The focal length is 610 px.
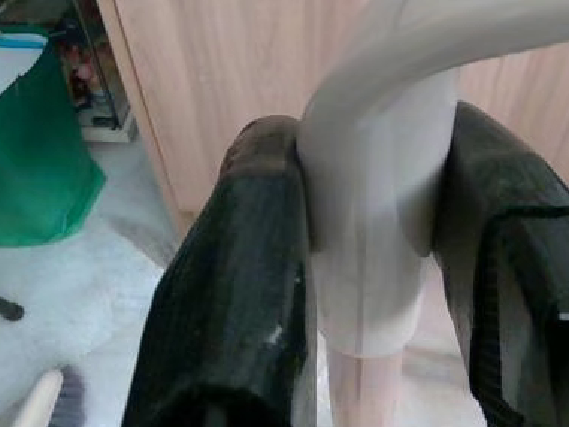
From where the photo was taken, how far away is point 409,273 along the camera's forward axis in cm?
9.5

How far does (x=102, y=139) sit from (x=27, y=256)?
0.24 meters

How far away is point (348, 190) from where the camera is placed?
79mm

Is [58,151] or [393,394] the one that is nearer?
[393,394]

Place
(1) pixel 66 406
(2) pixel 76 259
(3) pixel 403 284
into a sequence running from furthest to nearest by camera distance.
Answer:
(2) pixel 76 259
(1) pixel 66 406
(3) pixel 403 284

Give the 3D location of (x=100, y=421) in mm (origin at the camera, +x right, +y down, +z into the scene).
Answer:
(-236, 267, 817)

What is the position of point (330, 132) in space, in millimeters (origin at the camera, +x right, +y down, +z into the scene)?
(6, -10, 73)

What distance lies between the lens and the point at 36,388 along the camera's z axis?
31.55 inches

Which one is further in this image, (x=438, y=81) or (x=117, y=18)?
(x=117, y=18)

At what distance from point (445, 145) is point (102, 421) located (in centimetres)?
82.9

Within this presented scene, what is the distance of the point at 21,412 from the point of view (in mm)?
768

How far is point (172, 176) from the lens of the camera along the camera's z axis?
2.754 ft

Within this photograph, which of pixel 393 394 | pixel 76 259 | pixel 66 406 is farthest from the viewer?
pixel 76 259

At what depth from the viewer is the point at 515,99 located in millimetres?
655

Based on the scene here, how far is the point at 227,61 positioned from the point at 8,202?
445 mm

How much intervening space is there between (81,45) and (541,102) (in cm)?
71.3

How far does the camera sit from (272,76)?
67.2 cm

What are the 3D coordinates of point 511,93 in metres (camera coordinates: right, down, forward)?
(0.251, -0.133, 0.650)

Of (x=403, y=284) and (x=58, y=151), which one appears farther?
(x=58, y=151)

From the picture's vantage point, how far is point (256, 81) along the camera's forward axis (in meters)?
0.68

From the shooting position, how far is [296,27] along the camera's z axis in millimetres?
614

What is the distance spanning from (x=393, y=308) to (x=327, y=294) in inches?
0.45

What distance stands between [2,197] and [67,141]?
0.432ft
